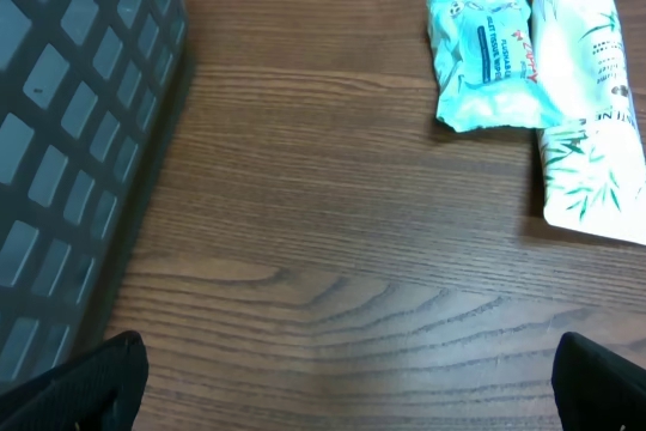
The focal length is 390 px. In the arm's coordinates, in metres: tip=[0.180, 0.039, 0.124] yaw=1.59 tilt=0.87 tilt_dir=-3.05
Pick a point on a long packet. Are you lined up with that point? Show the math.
Long packet: pixel (590, 149)
Where the gripper would land, going straight down: (361, 372)
Error right in the image ≈ 0.135 m
Error up in the image ≈ 0.118 m
Image right, in the arm's axes = (cos(yaw), sin(yaw)) = (cos(1.59), sin(1.59)) = (-0.019, 1.000)
Image up, in the arm's axes = (-sin(yaw), cos(yaw)) = (-1.000, -0.019)
Move = error right · image right + error up · image up = 0.135 · (-0.019, 1.000) + 0.118 · (-1.000, -0.019) = (-0.121, 0.133) m
Target = tip + move = (0.180, 0.039) + (-0.121, 0.133) = (0.059, 0.172) m
Distance to move = √((-0.121)² + 0.133²) = 0.180 m
Lined up (within 0.02 m)? 0.180 ≥ 0.02, so no
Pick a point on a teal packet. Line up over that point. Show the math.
Teal packet: pixel (487, 76)
Where the gripper would land, going straight down: (361, 372)
Error right in the image ≈ 0.086 m
Error up in the image ≈ 0.179 m
Image right, in the arm's axes = (cos(yaw), sin(yaw)) = (cos(1.59), sin(1.59)) = (-0.019, 1.000)
Image up, in the arm's axes = (-sin(yaw), cos(yaw)) = (-1.000, -0.019)
Move = error right · image right + error up · image up = 0.086 · (-0.019, 1.000) + 0.179 · (-1.000, -0.019) = (-0.181, 0.083) m
Target = tip + move = (0.180, 0.039) + (-0.181, 0.083) = (-0.001, 0.122) m
Distance to move = √((-0.181)² + 0.083²) = 0.199 m
Already lined up (within 0.02 m)? 0.199 ≥ 0.02, so no
